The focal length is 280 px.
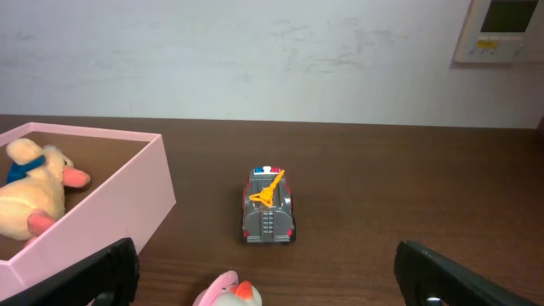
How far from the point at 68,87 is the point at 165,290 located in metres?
0.567

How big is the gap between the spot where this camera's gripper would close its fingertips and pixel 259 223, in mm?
191

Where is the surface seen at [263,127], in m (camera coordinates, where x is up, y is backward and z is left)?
(0.052, -0.595, 0.014)

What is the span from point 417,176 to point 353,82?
237mm

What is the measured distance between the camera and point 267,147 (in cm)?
51.7

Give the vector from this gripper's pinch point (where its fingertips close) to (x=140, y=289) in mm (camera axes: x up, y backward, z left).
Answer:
(-98, -169, 124)

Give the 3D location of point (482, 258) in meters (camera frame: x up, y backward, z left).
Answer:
(-0.117, -0.298, -0.232)

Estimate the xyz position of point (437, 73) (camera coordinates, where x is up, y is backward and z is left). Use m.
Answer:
(0.158, -0.553, -0.339)

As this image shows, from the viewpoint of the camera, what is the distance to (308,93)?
591 millimetres

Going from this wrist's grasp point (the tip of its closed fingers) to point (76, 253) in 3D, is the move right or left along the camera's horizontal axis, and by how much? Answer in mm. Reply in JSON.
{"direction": "left", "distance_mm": 151}

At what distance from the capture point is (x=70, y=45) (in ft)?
1.854

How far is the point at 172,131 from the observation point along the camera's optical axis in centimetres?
57.3

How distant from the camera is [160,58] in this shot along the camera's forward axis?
569 mm

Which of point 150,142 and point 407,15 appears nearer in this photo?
point 150,142

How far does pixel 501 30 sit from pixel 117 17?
0.724 m

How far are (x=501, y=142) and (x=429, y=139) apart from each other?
141 mm

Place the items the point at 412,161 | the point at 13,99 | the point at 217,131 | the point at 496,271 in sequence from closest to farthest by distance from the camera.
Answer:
1. the point at 496,271
2. the point at 412,161
3. the point at 217,131
4. the point at 13,99

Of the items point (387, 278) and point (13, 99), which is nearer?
point (387, 278)

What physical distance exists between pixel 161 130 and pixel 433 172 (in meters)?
0.515

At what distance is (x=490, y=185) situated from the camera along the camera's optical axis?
417 millimetres

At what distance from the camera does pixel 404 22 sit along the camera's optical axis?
510mm

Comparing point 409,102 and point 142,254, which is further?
point 409,102

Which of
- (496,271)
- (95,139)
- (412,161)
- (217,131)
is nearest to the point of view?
(496,271)

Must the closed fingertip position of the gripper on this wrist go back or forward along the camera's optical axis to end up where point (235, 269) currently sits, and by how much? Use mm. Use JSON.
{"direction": "forward", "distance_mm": 189}

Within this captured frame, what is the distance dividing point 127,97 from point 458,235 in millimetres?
657

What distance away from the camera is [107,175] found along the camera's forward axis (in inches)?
14.16

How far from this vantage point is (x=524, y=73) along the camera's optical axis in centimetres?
54.2
